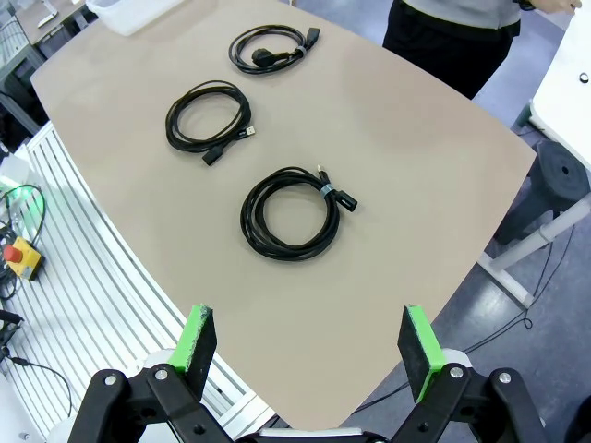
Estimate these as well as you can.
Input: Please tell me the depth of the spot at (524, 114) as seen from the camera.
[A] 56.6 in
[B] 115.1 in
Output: [A] 56.6 in
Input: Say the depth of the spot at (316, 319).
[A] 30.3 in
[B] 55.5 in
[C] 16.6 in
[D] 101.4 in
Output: [C] 16.6 in
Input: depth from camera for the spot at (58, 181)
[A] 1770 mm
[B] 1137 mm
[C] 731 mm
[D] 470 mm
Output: [C] 731 mm
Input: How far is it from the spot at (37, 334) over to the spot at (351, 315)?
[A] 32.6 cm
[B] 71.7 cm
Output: [B] 71.7 cm
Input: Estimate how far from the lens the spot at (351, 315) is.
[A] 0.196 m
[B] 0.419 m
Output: [B] 0.419 m
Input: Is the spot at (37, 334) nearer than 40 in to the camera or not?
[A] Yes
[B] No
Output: [A] Yes
